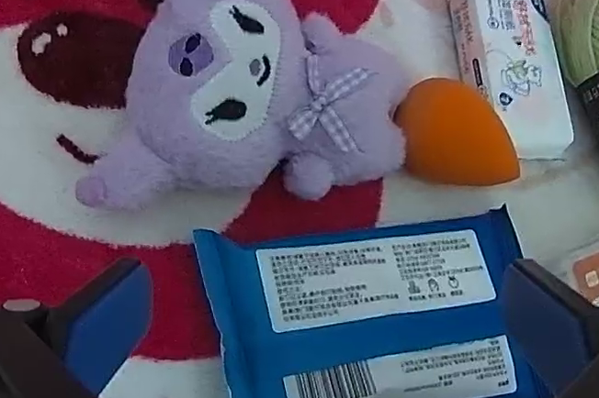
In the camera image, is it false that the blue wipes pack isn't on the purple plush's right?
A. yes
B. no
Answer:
A.
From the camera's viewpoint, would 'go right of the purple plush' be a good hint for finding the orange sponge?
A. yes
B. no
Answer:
A.
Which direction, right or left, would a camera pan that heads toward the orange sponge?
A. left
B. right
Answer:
B.
